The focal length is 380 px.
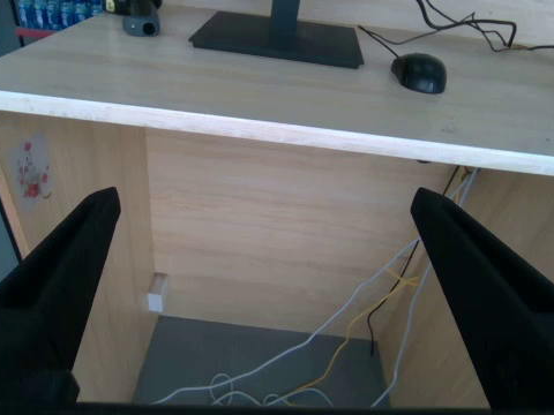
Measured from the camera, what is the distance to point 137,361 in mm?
984

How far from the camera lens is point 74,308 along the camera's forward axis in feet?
0.299

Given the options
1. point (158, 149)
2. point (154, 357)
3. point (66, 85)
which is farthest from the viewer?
point (154, 357)

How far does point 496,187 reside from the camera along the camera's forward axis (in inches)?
30.48

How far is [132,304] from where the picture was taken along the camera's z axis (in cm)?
87.7

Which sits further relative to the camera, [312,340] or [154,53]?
[312,340]

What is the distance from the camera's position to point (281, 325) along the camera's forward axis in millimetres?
1189

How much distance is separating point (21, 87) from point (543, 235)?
0.771 m

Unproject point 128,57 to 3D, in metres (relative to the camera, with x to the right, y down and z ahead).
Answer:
(-0.169, -0.171, 0.411)

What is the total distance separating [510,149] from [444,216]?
0.277 meters

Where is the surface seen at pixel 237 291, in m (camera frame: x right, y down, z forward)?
(-0.123, 0.249, 1.094)

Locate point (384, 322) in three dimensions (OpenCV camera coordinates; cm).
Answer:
(31.5, 34.5, 114.6)

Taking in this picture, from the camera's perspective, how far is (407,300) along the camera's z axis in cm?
104.5

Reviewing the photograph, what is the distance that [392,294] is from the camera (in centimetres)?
108.1

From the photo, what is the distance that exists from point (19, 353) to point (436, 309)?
98.6cm

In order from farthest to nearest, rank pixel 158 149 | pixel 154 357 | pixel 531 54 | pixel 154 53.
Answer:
pixel 154 357
pixel 158 149
pixel 531 54
pixel 154 53

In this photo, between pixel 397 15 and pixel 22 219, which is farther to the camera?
pixel 397 15

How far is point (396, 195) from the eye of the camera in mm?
893

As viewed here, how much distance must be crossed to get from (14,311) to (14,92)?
326 millimetres

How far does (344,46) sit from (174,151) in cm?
44.4

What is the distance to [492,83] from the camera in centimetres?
49.7

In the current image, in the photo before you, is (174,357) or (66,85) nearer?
(66,85)

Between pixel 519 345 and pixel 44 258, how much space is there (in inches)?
4.46
